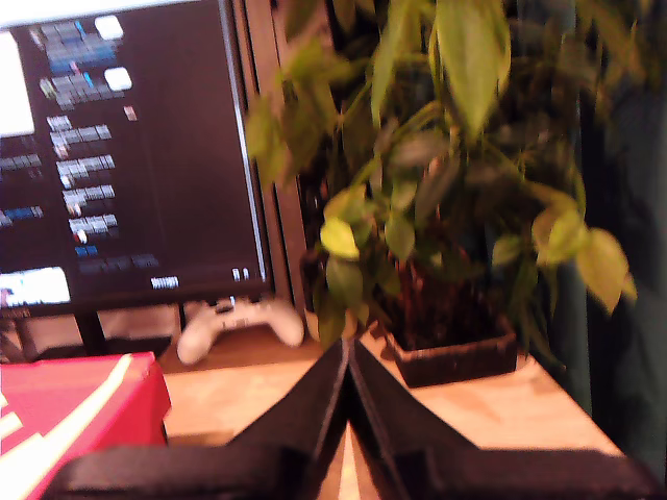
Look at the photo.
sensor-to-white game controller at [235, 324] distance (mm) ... 620
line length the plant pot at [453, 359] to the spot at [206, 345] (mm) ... 312
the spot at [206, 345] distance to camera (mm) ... 606
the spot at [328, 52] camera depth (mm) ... 503
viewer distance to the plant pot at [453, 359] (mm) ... 477
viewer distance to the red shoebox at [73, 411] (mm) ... 328
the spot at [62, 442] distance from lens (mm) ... 295
